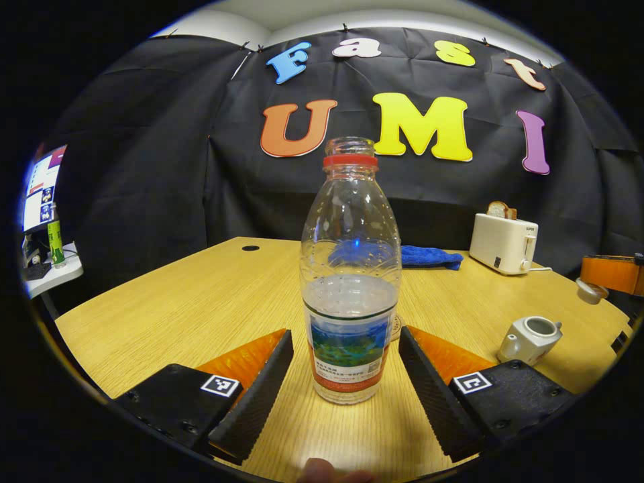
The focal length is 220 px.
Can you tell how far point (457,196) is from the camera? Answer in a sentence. Point (457,196) sits about 54.2 cm away.
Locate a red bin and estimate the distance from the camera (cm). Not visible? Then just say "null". null
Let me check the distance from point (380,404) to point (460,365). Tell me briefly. About 10.0 cm, straight-line.
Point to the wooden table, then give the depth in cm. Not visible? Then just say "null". (188,315), 26.0 cm
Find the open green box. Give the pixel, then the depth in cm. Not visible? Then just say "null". null
